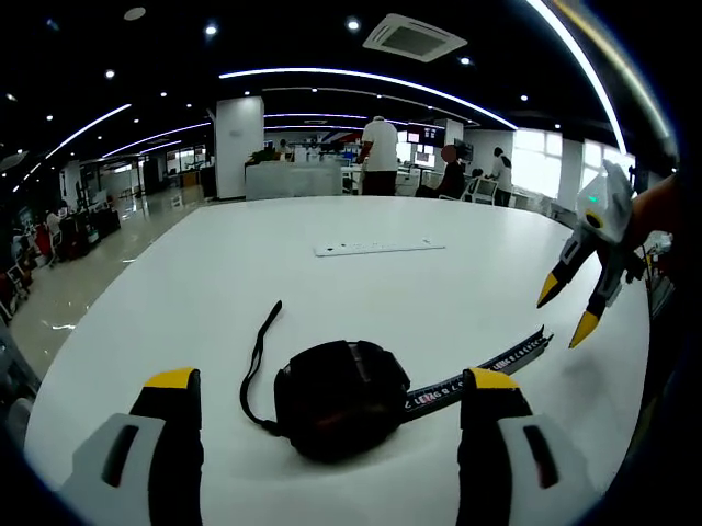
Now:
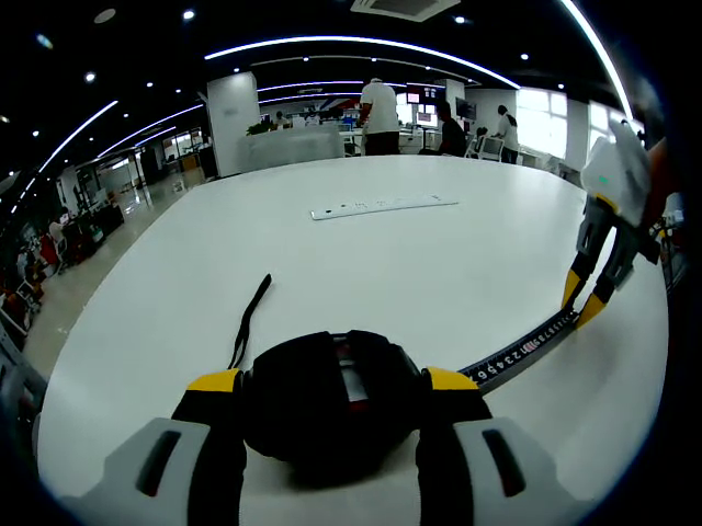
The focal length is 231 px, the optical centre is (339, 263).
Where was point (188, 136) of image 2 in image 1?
[191, 152]
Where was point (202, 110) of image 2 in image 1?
[209, 128]
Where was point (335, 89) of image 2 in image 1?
[338, 122]
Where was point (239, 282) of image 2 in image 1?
[250, 305]
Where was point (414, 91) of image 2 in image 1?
[414, 131]
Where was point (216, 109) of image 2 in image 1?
[223, 129]
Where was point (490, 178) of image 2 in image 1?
[481, 221]
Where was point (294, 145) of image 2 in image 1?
[295, 176]
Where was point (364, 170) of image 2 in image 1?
[364, 210]
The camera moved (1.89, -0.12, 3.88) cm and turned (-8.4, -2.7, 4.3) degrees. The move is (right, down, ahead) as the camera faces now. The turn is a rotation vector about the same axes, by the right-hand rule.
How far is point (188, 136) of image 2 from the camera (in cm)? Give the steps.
Match in image 1: (191, 152)
Lens distortion: too large to triangulate
Depth ≈ 402.6 cm
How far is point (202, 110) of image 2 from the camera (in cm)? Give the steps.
Match in image 1: (209, 128)
Lens distortion: too large to triangulate
Depth ≈ 387.4 cm
